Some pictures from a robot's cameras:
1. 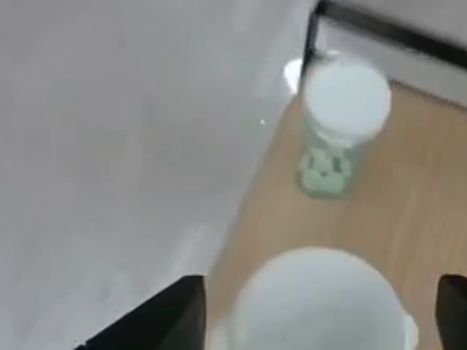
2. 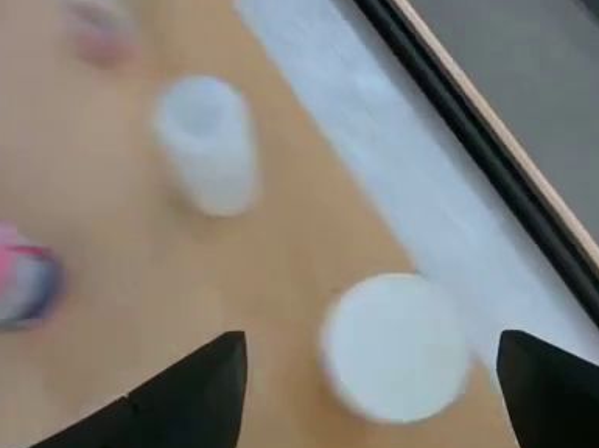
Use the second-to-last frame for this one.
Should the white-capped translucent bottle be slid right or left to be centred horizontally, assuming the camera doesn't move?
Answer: left
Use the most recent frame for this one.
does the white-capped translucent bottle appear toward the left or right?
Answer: left
